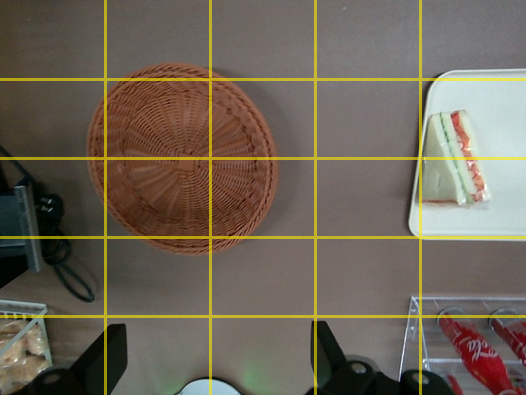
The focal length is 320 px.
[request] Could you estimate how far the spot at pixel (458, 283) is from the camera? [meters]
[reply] 0.571 metres.
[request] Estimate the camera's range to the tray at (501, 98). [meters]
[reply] 0.460 metres.
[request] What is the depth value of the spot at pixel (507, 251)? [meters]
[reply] 0.543 metres.
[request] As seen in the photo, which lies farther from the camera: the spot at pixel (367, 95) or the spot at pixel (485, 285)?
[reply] The spot at pixel (485, 285).
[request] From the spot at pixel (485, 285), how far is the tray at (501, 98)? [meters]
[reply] 0.323 metres.
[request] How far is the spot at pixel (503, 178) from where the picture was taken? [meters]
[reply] 0.501 metres.
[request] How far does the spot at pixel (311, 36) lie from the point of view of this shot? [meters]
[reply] 0.452 metres.
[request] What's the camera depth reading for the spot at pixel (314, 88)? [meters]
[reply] 0.477 metres.
